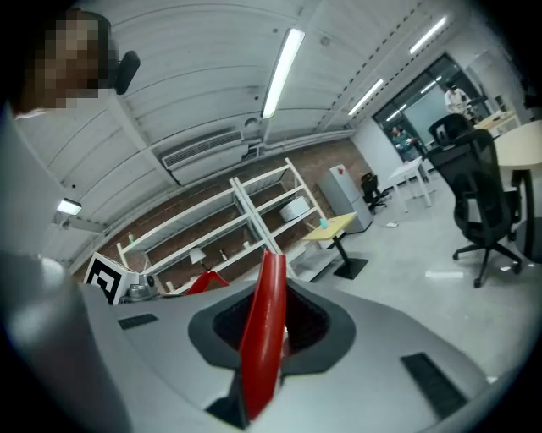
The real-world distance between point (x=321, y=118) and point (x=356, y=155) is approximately 6.5 feet.
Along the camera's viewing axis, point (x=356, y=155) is 12.7 feet out.
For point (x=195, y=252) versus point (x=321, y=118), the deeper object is point (x=321, y=118).
